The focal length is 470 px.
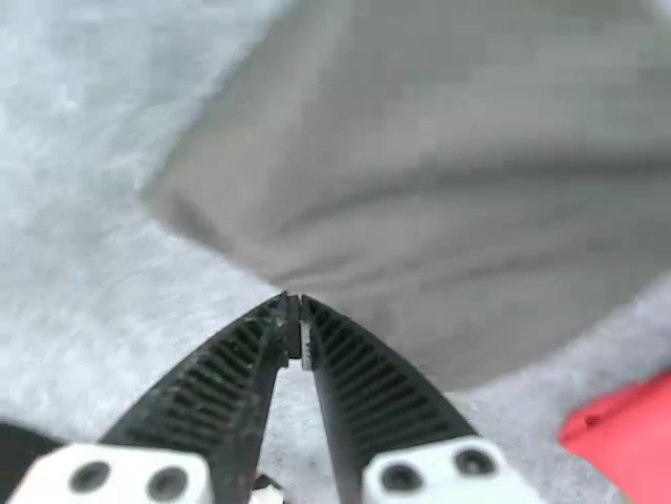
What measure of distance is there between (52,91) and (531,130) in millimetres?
177

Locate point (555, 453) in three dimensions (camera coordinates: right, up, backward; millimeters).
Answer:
(122, -111, -259)

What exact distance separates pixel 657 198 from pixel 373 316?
0.398 ft

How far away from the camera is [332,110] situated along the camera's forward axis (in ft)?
0.566

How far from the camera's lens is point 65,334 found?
0.236m

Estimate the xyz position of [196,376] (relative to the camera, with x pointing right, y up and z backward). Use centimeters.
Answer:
(-2.8, -2.7, -10.0)

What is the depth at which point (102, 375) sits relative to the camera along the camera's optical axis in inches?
9.76

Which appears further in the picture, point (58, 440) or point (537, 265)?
point (58, 440)

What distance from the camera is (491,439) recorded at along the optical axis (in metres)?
0.256

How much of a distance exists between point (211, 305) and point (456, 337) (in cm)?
11.5

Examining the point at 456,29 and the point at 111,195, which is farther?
the point at 111,195

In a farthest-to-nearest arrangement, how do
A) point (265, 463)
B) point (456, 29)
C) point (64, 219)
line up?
point (265, 463) → point (64, 219) → point (456, 29)

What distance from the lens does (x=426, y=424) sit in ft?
0.288

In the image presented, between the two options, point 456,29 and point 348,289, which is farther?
point 348,289

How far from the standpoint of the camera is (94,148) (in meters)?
0.189

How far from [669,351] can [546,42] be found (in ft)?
0.513

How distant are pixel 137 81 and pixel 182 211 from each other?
0.052 m

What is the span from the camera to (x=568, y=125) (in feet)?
0.560

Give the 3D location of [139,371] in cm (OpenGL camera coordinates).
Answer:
(-9.7, -6.3, -24.5)

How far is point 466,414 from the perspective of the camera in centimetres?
24.8

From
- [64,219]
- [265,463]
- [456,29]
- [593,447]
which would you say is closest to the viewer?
[456,29]

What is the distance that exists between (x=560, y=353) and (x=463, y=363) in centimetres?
4.4

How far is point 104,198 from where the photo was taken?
0.652 ft
